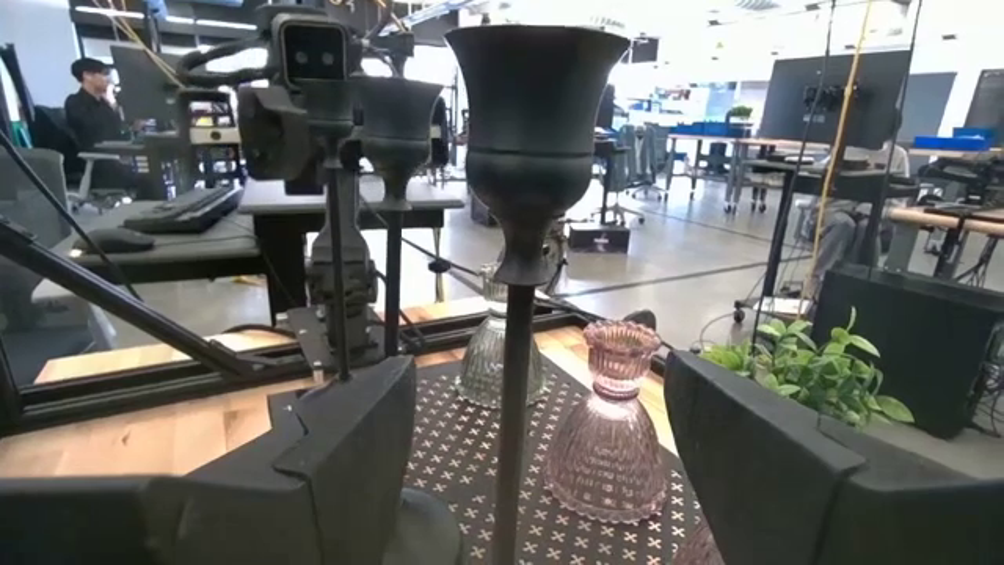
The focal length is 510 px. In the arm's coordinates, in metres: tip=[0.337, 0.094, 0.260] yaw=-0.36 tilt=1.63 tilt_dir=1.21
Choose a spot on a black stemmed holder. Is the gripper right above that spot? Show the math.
Black stemmed holder: at (535, 69)
Spot straight below the gripper: (544, 374)
Offset right in the picture ~ -0.006 m
Offset up in the picture ~ -0.010 m, ignoring height (the point only appears above the landing spot because of the viewpoint)
Picture right, in the arm's axes = (cos(yaw), sin(yaw)) = (cos(-0.36), sin(-0.36)) = (0.936, -0.352)
Picture up, in the arm's axes = (-sin(yaw), cos(yaw)) = (0.352, 0.936)
Move = offset right * picture right + offset up * picture up = -0.006 * (0.936, -0.352) + (-0.010) * (0.352, 0.936) = (-0.009, -0.007) m
New position = tip + move = (0.337, 0.094) + (-0.009, -0.007) = (0.328, 0.087) m
Length of the move = sqrt((-0.009)**2 + (-0.007)**2) = 0.011 m
Lined up (within 0.02 m)? 0.011 < 0.02, so yes
